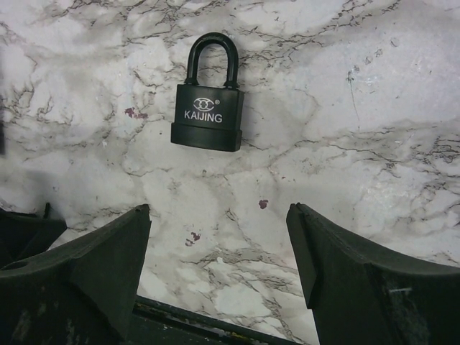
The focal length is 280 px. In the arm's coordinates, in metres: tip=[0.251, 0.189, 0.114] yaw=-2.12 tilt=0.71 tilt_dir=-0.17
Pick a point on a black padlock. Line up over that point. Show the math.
Black padlock: pixel (208, 111)
Spot straight below the gripper: (262, 172)
Error right in the image: about -0.035 m
Error up in the image: about 0.052 m
Image right, in the arm's axes = (cos(yaw), sin(yaw)) = (cos(-2.12), sin(-2.12)) = (-0.522, -0.853)
Image up, in the arm's axes = (-sin(yaw), cos(yaw)) = (0.853, -0.522)
Move = error right * image right + error up * image up = -0.035 * (-0.522, -0.853) + 0.052 * (0.853, -0.522) = (0.063, 0.003) m
Goal = tip + move = (0.251, 0.189) + (0.063, 0.003) = (0.314, 0.192) m
Length of the move = sqrt(0.063^2 + 0.003^2) = 0.063 m
Lined up already (within 0.02 m)? 0.063 >= 0.02, so no
